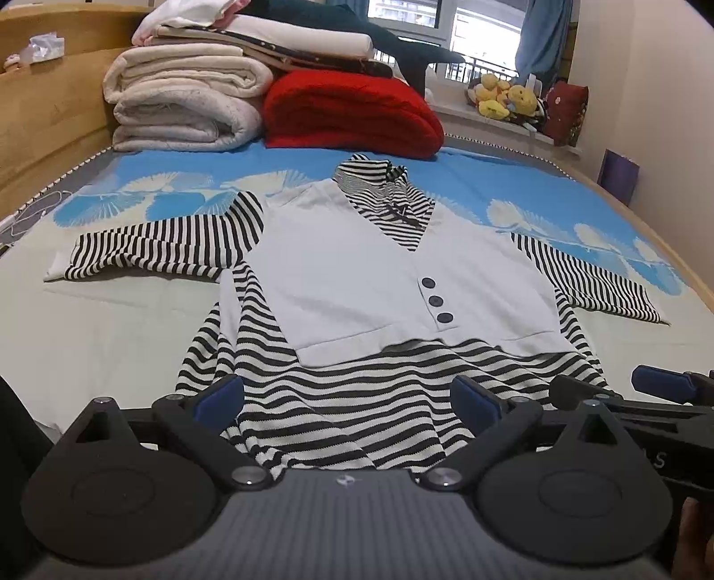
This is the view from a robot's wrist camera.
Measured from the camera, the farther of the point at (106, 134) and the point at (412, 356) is the point at (106, 134).
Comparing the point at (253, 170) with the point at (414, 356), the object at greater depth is the point at (253, 170).
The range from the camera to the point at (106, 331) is 33.5 centimetres.
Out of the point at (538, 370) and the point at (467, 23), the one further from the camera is the point at (467, 23).
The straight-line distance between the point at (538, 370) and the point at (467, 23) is 245.3 centimetres.
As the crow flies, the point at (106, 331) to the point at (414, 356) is 38.0 centimetres.
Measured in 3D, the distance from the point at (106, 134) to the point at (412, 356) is 127.4 centimetres.
